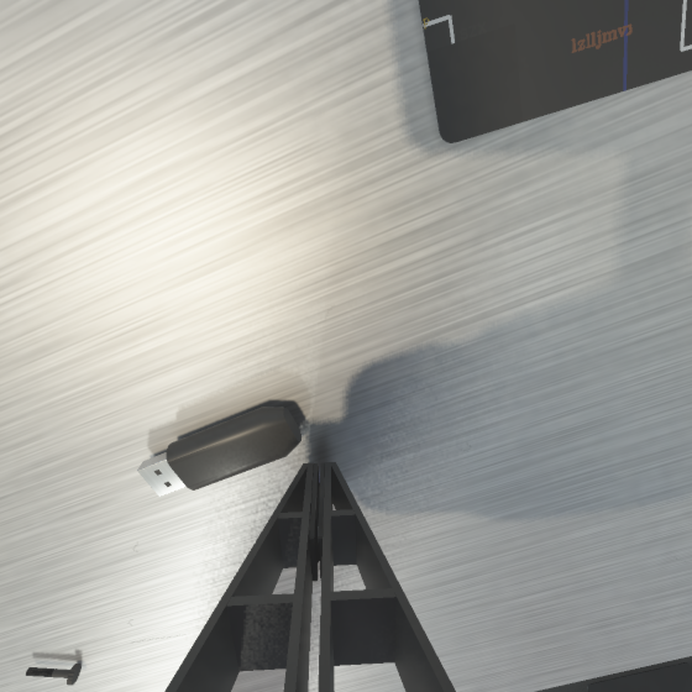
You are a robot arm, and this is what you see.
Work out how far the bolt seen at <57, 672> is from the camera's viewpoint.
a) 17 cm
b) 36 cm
a

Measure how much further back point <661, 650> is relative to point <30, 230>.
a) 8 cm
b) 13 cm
a

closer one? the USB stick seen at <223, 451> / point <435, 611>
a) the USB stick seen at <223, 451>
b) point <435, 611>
a

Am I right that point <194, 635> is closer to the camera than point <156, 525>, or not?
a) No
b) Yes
a

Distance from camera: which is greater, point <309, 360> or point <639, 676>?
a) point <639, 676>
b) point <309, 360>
a

